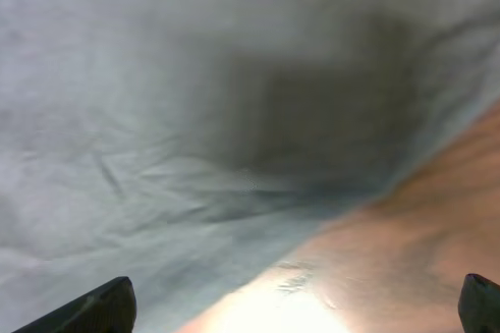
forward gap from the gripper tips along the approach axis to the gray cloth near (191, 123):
11.3 centimetres.
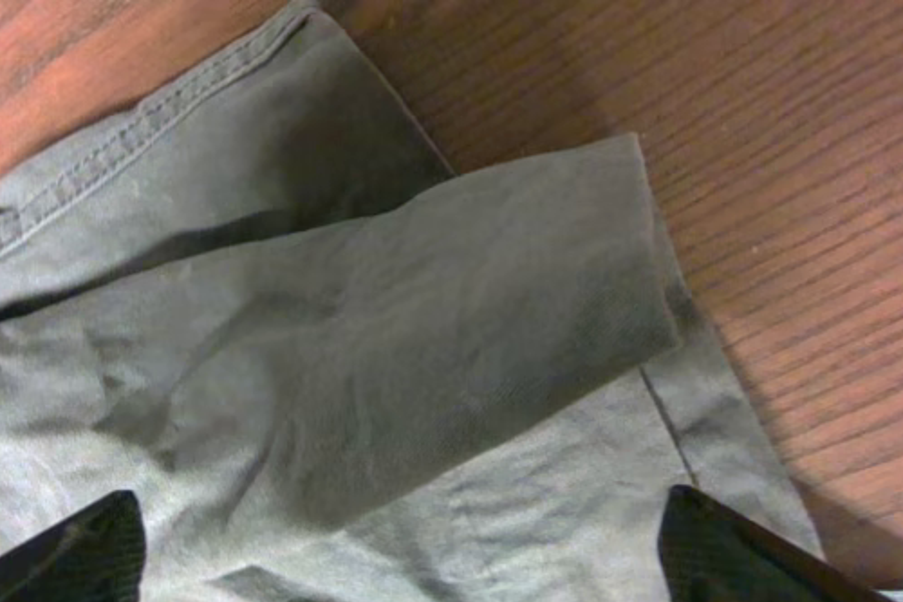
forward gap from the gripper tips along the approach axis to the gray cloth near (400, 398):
6.0 centimetres.
